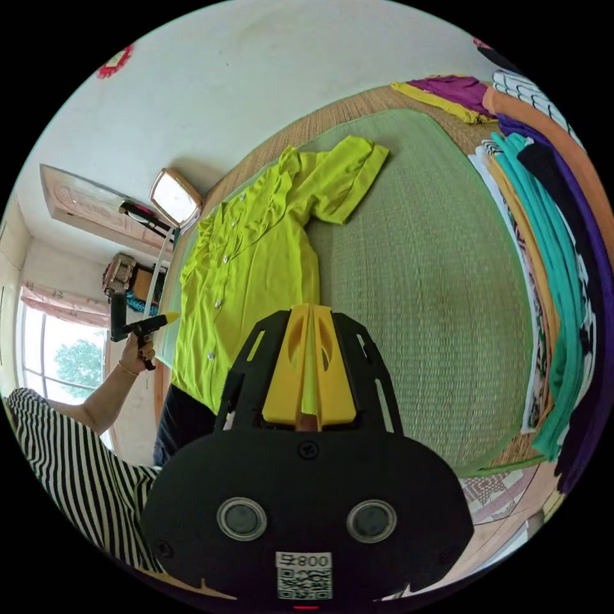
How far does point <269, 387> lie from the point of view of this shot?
About 2.7 in.

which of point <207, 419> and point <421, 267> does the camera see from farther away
It would be point <207, 419>.

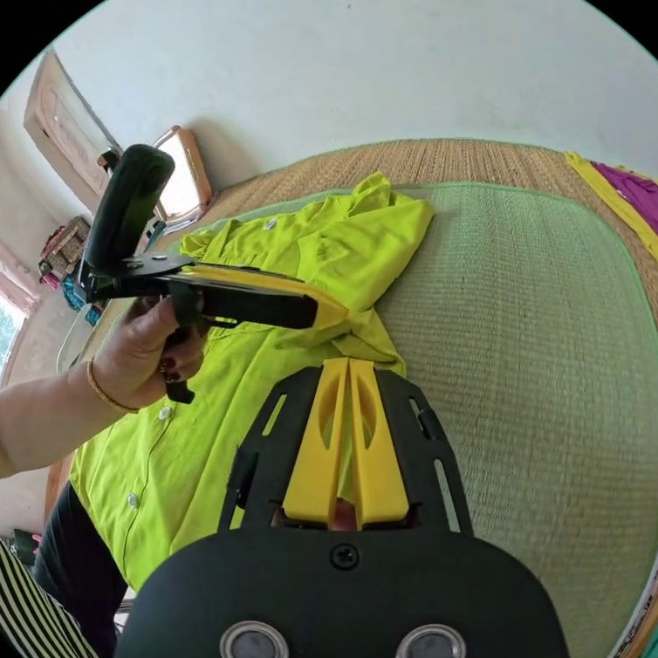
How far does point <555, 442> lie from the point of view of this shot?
About 4.4 in.

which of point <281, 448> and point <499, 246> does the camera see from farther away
It would be point <499, 246>.

